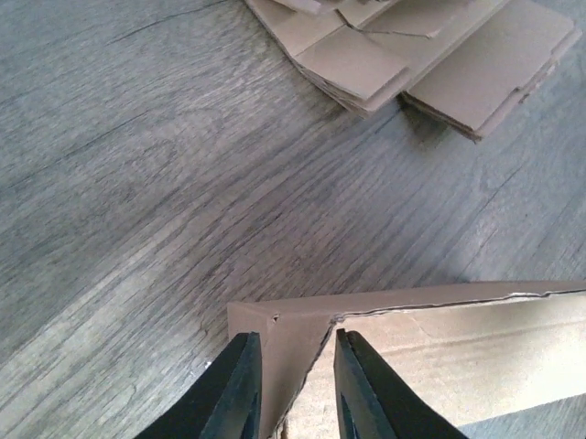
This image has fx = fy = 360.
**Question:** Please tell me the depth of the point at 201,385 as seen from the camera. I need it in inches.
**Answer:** ~2.5 in

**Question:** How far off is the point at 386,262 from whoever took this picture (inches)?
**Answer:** ~9.8 in

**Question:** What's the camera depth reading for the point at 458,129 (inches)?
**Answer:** ~10.0 in

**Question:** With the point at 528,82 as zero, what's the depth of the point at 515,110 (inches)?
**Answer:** ~1.9 in

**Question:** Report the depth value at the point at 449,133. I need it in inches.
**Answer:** ~11.2 in

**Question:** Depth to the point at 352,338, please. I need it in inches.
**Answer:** ~3.3 in

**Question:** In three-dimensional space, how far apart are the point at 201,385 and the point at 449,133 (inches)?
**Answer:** ~11.0 in

